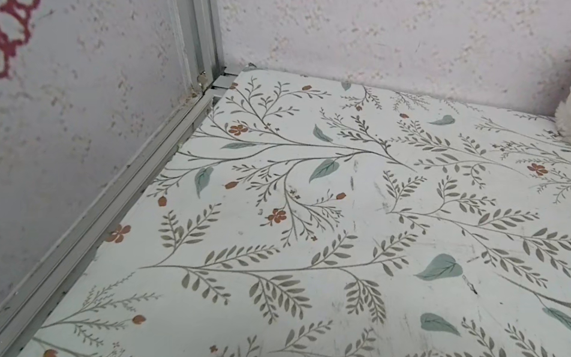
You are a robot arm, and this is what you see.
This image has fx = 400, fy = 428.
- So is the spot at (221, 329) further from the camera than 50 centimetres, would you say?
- no
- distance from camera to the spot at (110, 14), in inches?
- About 14.1 inches.
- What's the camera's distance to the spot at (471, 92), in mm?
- 413 millimetres, roughly.
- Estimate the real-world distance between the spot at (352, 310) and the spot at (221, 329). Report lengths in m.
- approx 0.074 metres
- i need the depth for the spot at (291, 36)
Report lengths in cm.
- Depth: 45.4 centimetres.
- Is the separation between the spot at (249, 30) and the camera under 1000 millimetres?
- yes
